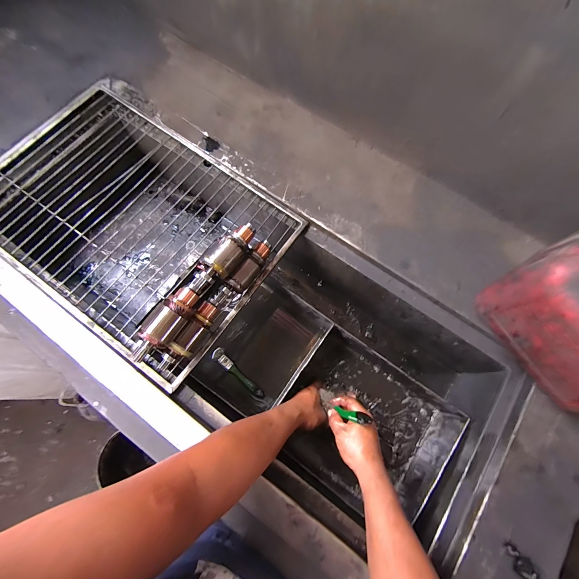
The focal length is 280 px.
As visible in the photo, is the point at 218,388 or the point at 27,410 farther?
the point at 27,410

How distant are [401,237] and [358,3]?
392 mm

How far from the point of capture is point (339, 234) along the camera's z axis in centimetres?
59.4

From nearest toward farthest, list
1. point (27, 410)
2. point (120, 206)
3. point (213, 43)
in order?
point (120, 206) < point (213, 43) < point (27, 410)

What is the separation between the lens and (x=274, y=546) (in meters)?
0.428

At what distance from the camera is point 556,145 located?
1.453 feet

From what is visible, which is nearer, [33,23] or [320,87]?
[320,87]

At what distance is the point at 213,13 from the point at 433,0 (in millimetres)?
481

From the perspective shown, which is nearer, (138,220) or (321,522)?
(321,522)

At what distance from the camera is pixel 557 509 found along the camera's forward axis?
0.455 metres

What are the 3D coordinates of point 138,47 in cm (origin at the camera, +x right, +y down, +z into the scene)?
(-39.4, -63.1, 73.9)

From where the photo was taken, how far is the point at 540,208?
53.5 cm

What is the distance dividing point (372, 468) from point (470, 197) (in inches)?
21.86

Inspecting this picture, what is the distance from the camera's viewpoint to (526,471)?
1.524ft

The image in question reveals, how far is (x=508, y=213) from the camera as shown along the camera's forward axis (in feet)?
1.889

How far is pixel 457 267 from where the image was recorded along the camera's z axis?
1.880 feet

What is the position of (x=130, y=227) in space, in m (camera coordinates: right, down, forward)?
(-0.339, -0.132, 0.603)

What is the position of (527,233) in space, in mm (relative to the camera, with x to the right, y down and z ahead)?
(489, -116, 583)

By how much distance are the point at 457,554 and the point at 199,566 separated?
398 millimetres

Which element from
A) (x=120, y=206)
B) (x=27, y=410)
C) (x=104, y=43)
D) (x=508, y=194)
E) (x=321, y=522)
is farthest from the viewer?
(x=27, y=410)

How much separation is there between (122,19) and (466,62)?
0.898 metres

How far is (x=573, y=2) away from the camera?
32.2 cm

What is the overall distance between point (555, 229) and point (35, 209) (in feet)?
3.425
